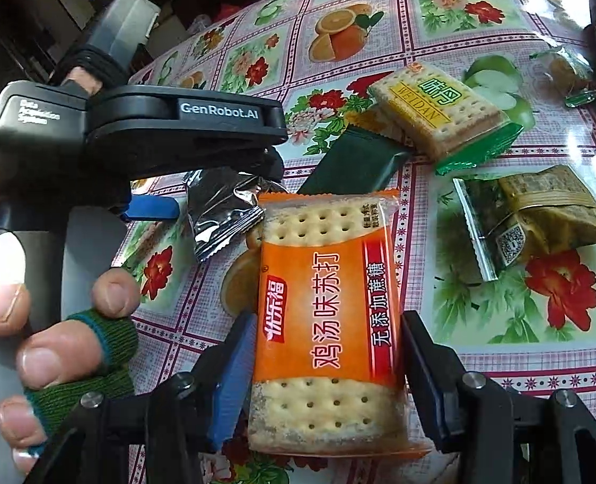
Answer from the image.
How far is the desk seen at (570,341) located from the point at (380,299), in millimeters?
79
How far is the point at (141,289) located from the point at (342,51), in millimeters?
264
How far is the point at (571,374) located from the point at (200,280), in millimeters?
201
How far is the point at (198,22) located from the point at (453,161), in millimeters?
2574
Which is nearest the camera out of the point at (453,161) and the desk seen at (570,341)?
desk seen at (570,341)
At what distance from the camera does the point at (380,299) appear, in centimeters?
11.0
